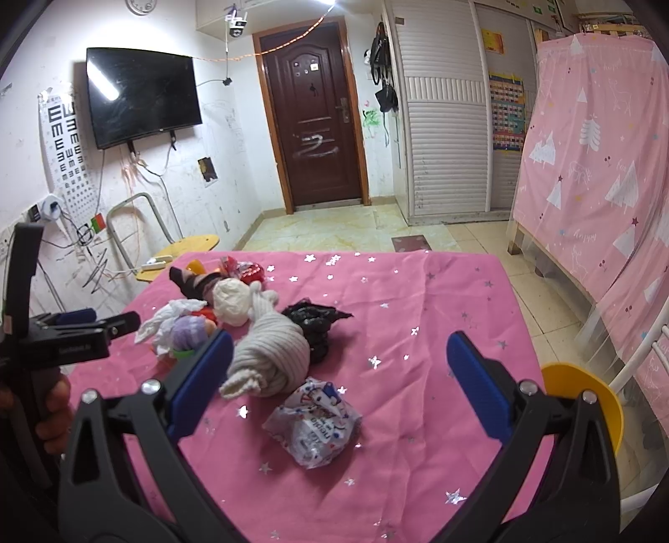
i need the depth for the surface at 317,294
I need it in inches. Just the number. 12.2
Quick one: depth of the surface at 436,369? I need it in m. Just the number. 0.198
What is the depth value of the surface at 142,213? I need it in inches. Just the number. 40.1
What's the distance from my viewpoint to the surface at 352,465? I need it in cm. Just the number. 13.9
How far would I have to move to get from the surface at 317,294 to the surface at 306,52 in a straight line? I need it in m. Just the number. 2.585
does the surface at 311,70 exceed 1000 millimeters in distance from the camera Yes
